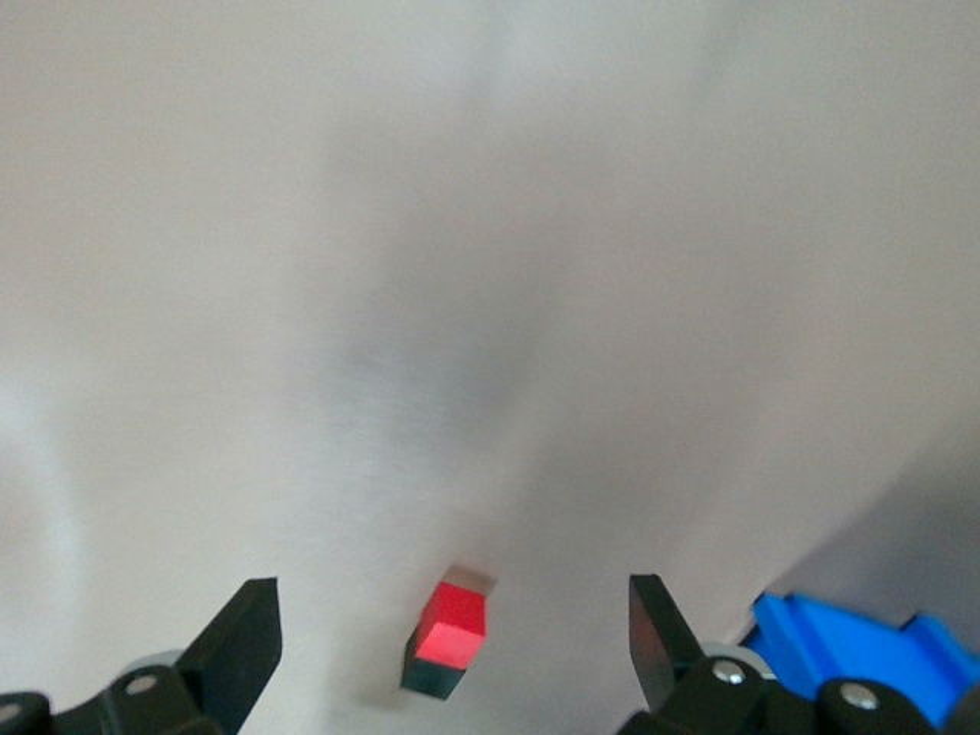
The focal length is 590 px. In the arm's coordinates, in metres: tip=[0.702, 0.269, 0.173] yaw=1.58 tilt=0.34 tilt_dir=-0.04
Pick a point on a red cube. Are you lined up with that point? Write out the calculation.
Red cube: at (454, 620)
Going straight down, the gripper lands at: (476, 335)
Offset right in the image ≈ -0.018 m
Offset up in the image ≈ -0.192 m
Image right, in the arm's axes = (cos(yaw), sin(yaw)) = (cos(1.58), sin(1.58)) = (-0.009, 1.000)
Image up, in the arm's axes = (-sin(yaw), cos(yaw)) = (-1.000, -0.009)
Move = offset right × image right + offset up × image up = -0.018 × (-0.009, 1.000) + (-0.192) × (-1.000, -0.009) = (0.192, -0.016) m
Target = tip + move = (0.702, 0.269) + (0.192, -0.016) = (0.894, 0.253) m
Distance to move = √(0.192² + (-0.016)²) = 0.193 m
Lined up (within 0.02 m)? 0.193 ≥ 0.02, so no
